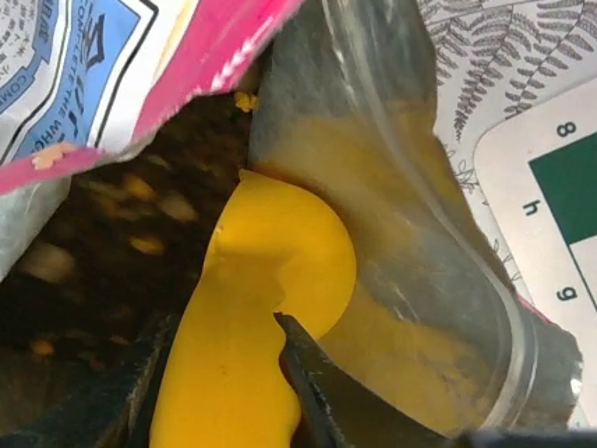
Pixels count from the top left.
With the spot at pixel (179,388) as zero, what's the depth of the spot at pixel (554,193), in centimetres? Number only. 16.3
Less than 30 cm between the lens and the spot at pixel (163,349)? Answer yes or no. Yes.
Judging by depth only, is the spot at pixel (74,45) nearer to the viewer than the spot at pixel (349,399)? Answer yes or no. No.
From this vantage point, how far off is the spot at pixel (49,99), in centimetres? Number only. 15.3
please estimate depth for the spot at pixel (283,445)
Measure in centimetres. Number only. 8.3
